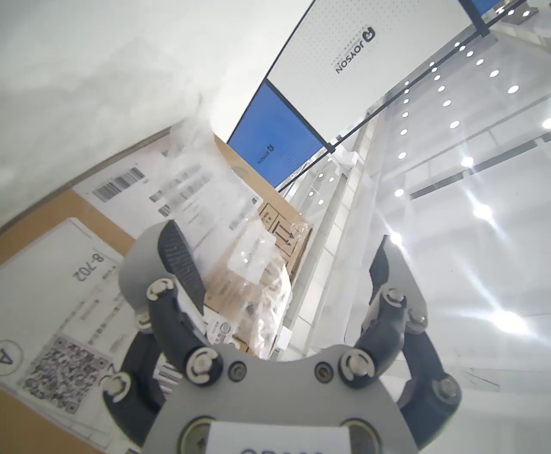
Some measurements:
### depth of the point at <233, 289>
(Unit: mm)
The point at <233, 289> sits about 151 mm away.

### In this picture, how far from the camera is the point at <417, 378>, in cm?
Somewhere near 6.5 cm.

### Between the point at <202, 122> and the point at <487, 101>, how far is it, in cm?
roughly 641.2 cm

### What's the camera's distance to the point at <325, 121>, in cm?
About 229.4 cm from the camera.

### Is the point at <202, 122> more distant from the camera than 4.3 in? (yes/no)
yes

